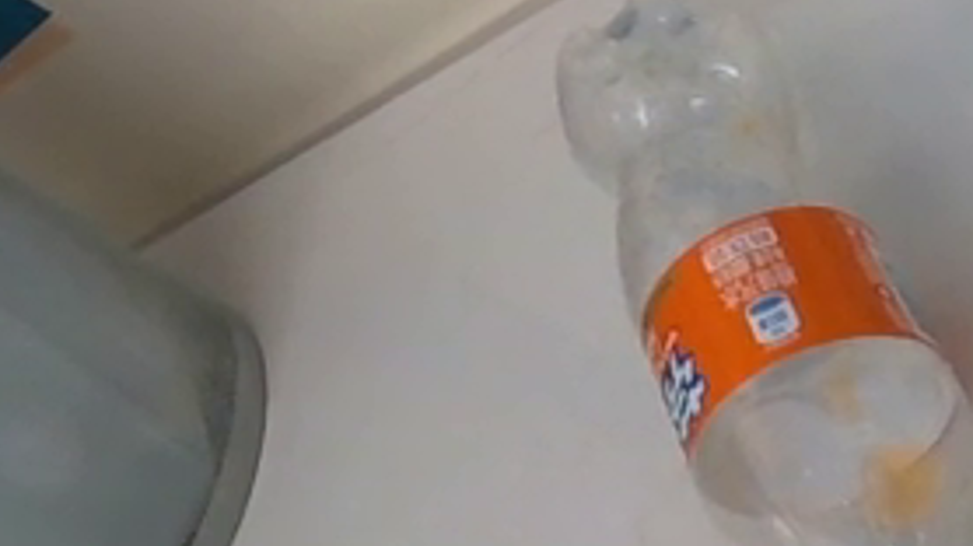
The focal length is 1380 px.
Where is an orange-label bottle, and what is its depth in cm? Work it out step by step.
Location: (782, 281)
Edges: (652, 365), (877, 258)
Apparent size = √((877 - 652)² + (365 - 258)²) = 249 px
True size ≈ 6.3 cm
Depth = focal length × true size / apparent size = 1380 × 6.3 / 249 = 34.9 cm
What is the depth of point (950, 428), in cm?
33.4
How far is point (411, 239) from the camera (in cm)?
59.9
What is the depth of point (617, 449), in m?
0.46
